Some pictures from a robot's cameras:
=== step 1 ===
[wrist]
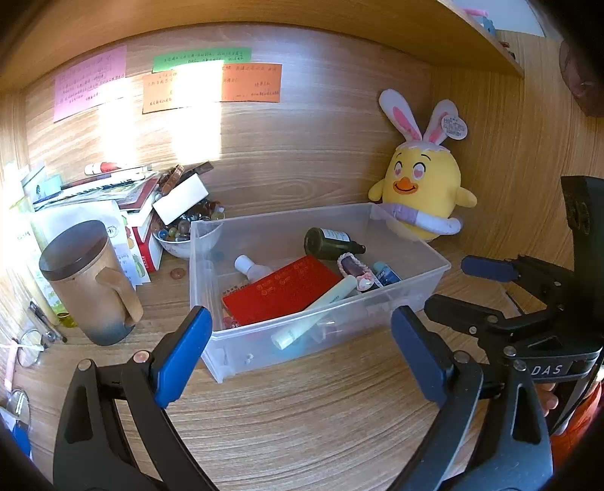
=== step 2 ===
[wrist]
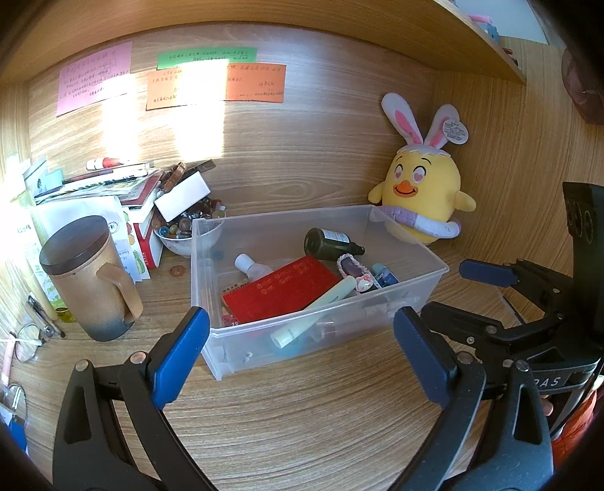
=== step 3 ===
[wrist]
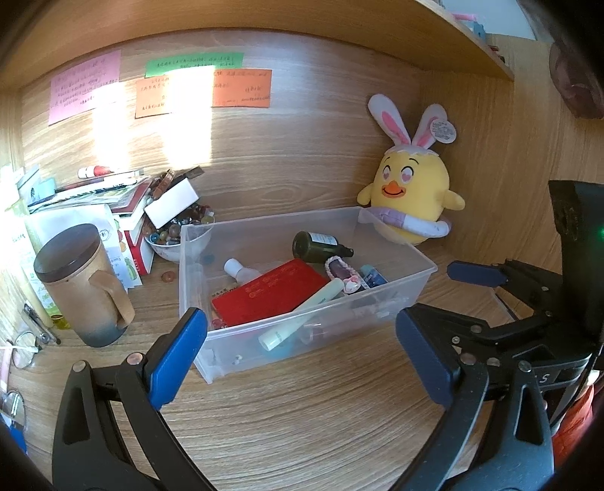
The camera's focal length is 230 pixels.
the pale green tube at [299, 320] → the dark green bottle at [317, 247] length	5.5 in
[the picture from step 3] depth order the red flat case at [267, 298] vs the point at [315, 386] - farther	the red flat case at [267, 298]
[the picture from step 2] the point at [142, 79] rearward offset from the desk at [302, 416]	2.0 in
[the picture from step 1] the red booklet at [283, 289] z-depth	9.3 in
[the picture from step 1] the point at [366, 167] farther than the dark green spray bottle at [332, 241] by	5.1 in
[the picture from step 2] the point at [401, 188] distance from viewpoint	13.8 in
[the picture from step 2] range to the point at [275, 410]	6.2 in
